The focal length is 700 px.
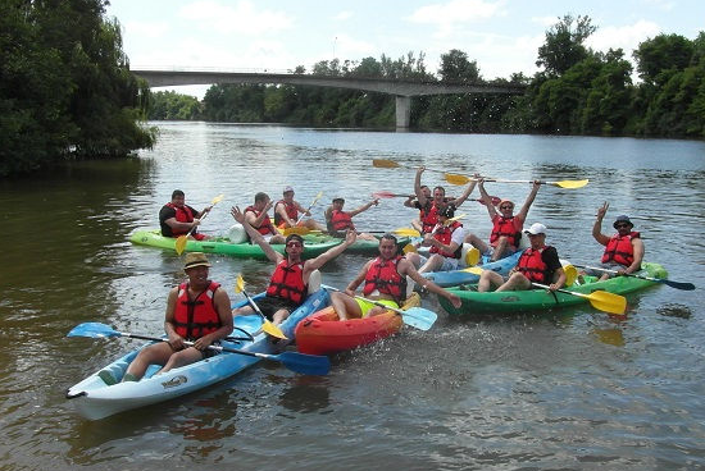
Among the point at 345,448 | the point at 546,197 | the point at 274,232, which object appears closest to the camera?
the point at 345,448

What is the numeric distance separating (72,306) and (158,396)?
3.93 meters

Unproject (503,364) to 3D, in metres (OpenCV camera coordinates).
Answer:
(1.61, 1.38, 7.43)

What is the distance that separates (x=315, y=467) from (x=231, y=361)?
186 cm

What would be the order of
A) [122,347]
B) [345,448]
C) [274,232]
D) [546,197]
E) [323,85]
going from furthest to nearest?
[323,85] → [546,197] → [274,232] → [122,347] → [345,448]

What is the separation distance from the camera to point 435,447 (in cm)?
568

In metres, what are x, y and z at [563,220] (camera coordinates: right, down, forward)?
(5.44, -0.38, 17.72)

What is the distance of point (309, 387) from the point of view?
690 cm

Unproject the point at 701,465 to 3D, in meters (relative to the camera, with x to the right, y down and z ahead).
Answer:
(2.72, 1.79, 5.36)

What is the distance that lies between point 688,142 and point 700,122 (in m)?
9.05

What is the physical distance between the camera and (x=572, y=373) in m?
7.19

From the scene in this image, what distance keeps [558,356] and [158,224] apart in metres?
11.2

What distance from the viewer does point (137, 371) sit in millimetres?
6408

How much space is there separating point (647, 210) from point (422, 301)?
39.8 ft

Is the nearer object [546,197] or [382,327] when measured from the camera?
[382,327]

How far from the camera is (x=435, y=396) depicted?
6.65 m

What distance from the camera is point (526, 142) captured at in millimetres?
59807

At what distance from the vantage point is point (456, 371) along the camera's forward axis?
7243 mm

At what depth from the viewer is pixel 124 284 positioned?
35.4 ft

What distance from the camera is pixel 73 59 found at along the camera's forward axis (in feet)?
88.1

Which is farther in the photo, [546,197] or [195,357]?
[546,197]

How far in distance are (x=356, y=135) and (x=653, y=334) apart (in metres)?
71.7
